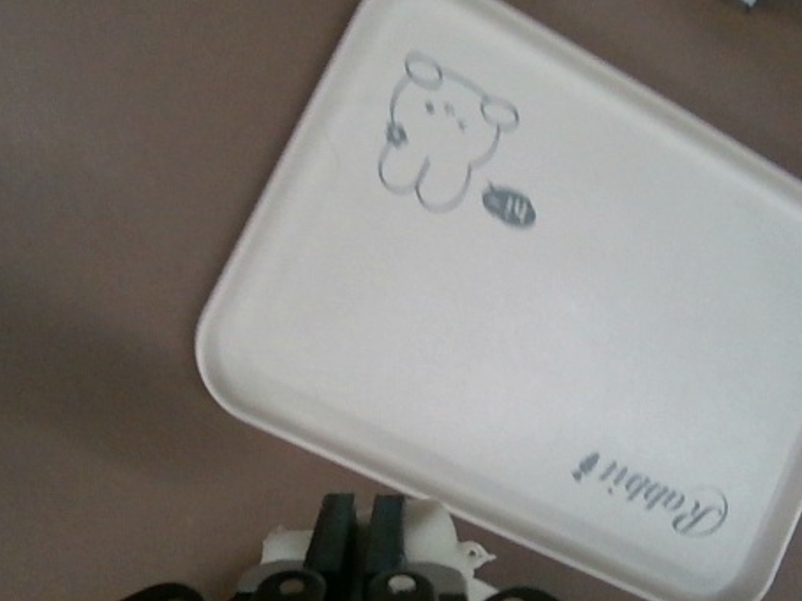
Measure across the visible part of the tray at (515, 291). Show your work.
Actual size ≈ 22.3 cm
Edges: (456, 512), (651, 92)
Apparent size = √((651 − 456)² + (512 − 92)²) = 463 px
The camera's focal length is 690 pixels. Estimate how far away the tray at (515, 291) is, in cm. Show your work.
Depth = focal length × actual size ÷ apparent size = 690 × 22.3 ÷ 463 = 33.2 cm
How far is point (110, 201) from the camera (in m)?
0.290
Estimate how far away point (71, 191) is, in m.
0.287
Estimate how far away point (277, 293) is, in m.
0.300
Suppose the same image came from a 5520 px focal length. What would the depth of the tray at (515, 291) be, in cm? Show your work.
Depth = focal length × actual size ÷ apparent size = 5520 × 22.3 ÷ 463 = 265.9 cm
